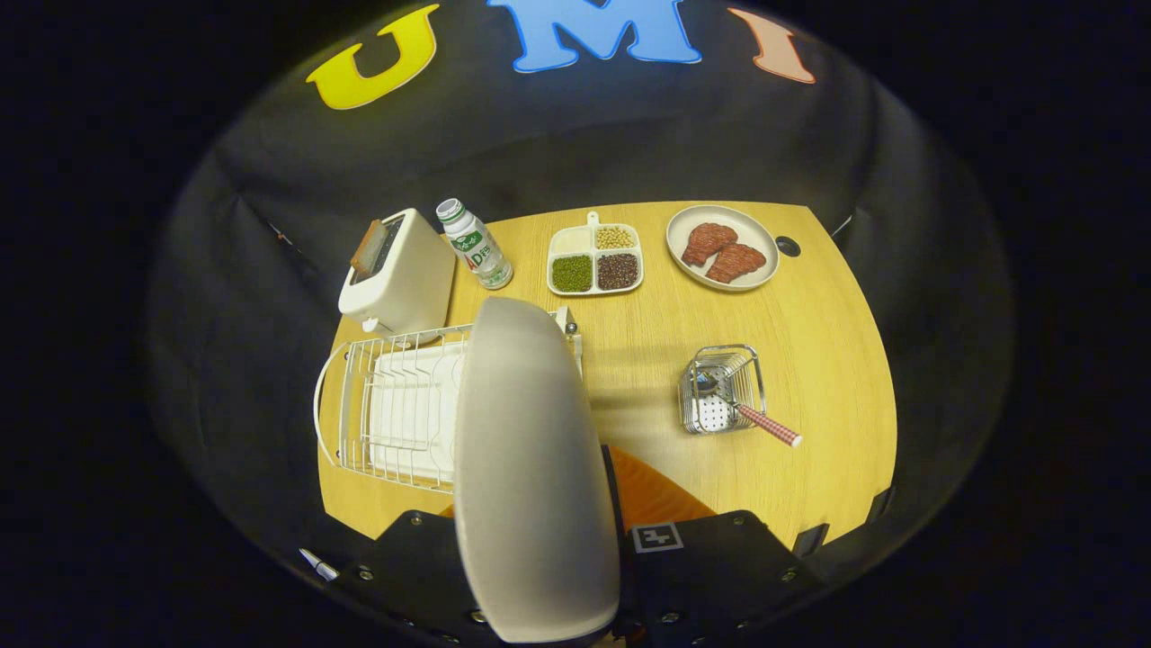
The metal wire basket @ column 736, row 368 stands 73 mm high.
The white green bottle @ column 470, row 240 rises 193 mm from the table.
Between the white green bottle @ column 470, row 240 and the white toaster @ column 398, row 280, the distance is 121 mm.
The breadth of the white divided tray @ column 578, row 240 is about 159 mm.
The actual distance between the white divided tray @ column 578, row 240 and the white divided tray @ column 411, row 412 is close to 445 mm.
